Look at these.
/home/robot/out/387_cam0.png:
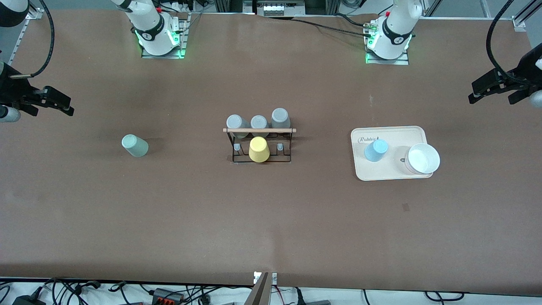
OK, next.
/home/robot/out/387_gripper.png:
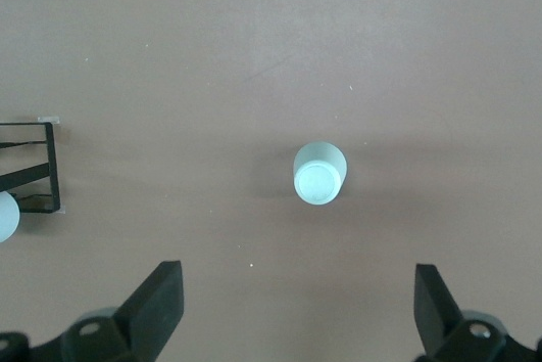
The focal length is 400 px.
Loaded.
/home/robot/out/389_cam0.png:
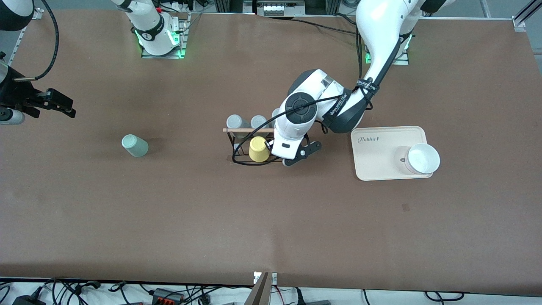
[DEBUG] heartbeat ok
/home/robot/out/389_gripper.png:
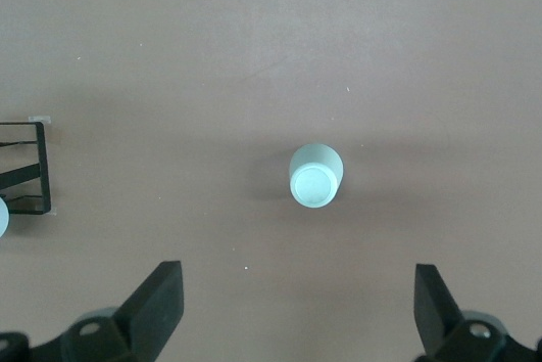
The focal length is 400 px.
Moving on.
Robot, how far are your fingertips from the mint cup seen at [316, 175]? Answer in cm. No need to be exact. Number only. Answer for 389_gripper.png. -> 31
